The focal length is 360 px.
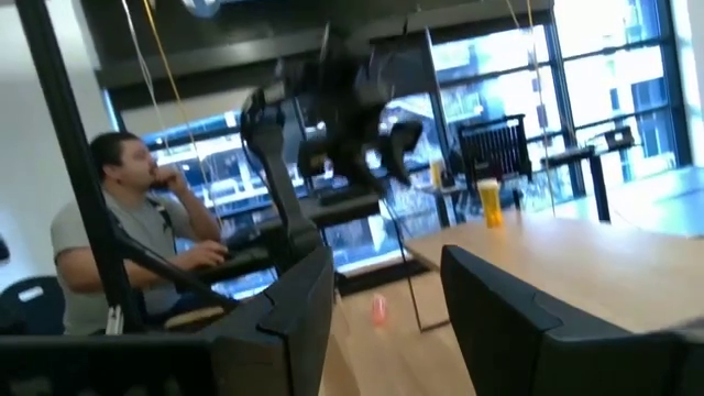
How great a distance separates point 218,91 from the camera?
299.9 cm

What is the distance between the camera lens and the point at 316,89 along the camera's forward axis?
53.9cm

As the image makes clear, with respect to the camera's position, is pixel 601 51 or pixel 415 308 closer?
pixel 415 308

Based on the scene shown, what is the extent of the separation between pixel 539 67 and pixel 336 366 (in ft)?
13.487

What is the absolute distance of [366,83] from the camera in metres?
0.508

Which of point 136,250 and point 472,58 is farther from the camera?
point 472,58

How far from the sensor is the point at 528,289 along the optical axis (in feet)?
0.248

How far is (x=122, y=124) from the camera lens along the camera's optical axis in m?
2.904

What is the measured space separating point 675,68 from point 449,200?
340.0 cm

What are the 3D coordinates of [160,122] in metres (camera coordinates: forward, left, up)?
(2.948, 1.657, 0.636)

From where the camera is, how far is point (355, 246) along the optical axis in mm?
3646

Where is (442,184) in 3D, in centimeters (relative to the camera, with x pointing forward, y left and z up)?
(258.7, -60.3, 10.8)

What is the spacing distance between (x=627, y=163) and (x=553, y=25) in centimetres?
168.2

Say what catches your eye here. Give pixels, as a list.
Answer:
- seated person [152,221]

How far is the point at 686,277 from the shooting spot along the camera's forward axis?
252 mm

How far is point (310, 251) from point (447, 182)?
78.36 inches

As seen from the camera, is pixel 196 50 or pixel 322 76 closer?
pixel 322 76

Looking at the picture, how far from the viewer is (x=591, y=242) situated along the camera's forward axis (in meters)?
0.356
